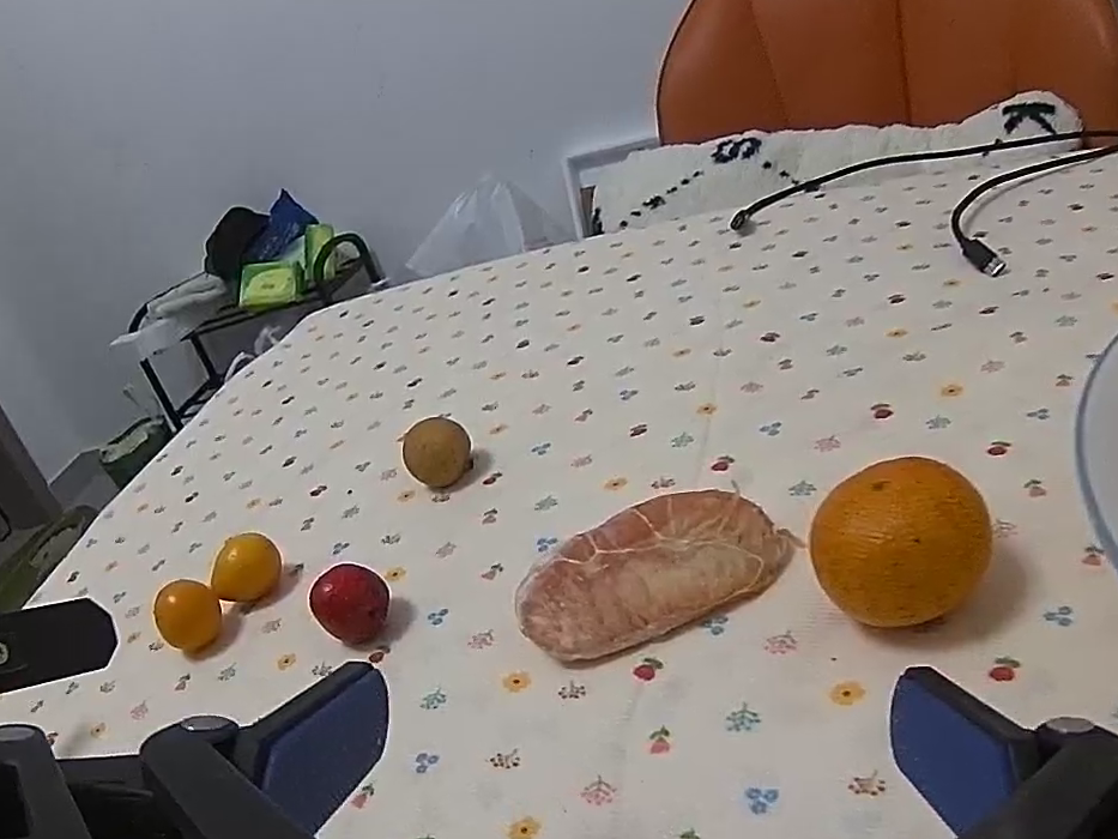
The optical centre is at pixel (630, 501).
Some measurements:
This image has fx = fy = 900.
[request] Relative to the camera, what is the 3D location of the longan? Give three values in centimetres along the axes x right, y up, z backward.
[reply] (-7.5, 0.4, -32.7)
